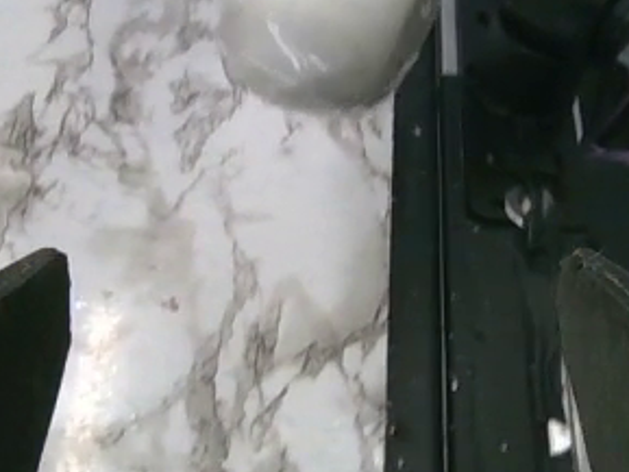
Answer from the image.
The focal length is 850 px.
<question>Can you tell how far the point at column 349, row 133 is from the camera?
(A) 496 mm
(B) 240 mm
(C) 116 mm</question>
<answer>(A)</answer>
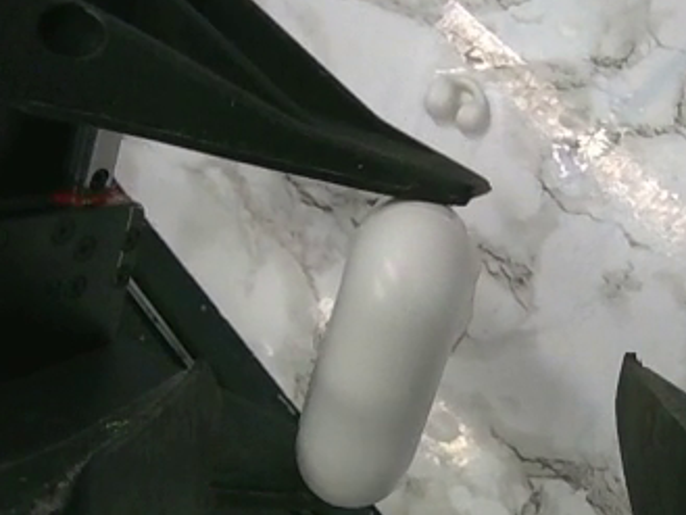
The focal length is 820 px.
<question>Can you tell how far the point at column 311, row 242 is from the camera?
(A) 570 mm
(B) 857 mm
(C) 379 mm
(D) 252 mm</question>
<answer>(C)</answer>
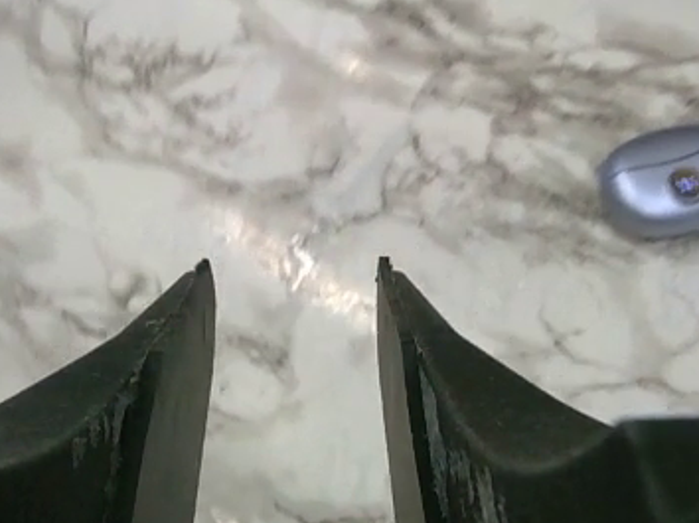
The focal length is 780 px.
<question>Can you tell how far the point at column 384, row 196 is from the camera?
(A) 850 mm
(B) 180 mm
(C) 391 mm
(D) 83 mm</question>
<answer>(C)</answer>
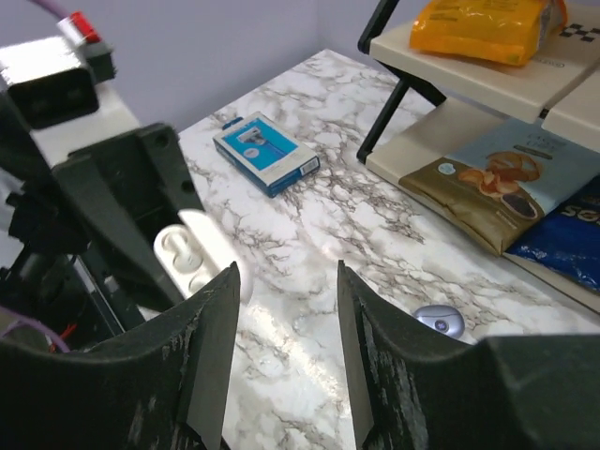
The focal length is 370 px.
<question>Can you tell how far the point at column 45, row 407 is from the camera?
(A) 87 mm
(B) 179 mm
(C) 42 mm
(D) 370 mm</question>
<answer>(C)</answer>
